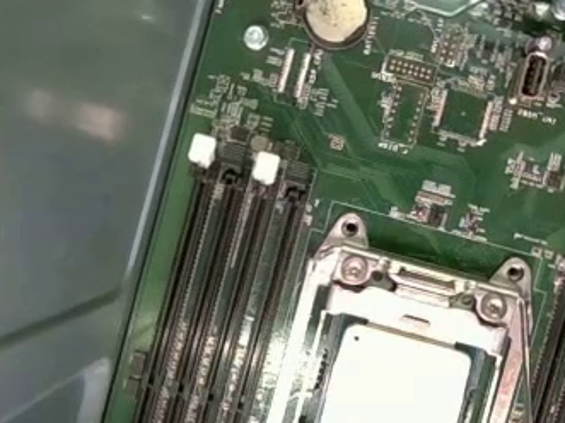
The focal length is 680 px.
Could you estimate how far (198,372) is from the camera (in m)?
0.228

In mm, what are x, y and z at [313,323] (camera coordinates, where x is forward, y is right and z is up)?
(222, 10, -36)

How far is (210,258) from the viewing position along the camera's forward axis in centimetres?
22.3

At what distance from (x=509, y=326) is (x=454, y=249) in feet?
0.099

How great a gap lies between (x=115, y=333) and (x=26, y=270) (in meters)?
0.075

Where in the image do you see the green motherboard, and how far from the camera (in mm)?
[448, 116], 215 mm

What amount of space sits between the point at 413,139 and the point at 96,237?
4.00 inches

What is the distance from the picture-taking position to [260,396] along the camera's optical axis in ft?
0.744

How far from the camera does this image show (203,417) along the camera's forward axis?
0.228 m

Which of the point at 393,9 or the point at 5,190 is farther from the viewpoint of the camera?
the point at 393,9

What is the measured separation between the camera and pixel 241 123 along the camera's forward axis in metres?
0.225

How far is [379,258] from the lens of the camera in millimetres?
215

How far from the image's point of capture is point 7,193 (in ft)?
0.461

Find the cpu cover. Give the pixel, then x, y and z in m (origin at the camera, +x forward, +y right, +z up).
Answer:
(419, 285), at (0.214, 0.044, -0.024)

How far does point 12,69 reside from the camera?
129mm

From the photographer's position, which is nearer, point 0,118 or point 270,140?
point 0,118

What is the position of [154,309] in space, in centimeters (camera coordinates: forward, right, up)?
(23.1, -4.2, -3.2)

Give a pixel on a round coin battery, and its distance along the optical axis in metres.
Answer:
(335, 12), 0.214 metres

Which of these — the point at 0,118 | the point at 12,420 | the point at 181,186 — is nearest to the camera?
the point at 0,118
